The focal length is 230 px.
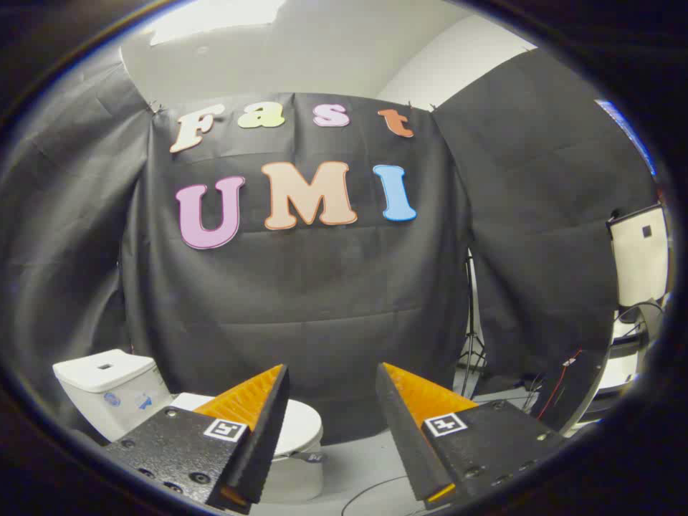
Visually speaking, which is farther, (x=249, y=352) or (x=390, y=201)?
(x=390, y=201)

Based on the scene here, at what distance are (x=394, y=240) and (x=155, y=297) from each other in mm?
962

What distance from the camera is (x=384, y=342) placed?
837 millimetres

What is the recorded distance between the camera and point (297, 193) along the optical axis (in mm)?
817

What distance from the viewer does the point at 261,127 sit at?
0.801 meters

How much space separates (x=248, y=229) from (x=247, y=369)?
56.4 centimetres

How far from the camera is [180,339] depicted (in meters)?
0.606

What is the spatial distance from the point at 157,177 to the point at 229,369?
89.0cm

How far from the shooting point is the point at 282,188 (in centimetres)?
80.0

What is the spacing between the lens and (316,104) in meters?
0.890

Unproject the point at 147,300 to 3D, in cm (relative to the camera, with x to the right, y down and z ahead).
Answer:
(-69.4, 17.0, 58.1)

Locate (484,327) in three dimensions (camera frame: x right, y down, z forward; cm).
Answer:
(79.2, 43.6, 106.0)

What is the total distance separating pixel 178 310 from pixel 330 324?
1.804ft

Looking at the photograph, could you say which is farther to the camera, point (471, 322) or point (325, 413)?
point (471, 322)

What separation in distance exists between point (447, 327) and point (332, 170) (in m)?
0.977

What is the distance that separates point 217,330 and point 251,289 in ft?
0.686

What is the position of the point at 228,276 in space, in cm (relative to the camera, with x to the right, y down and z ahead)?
(-38.5, 7.2, 70.5)

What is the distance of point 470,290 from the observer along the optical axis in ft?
3.533

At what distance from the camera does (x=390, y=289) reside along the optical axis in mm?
875

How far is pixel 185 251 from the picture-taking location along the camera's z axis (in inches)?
25.97
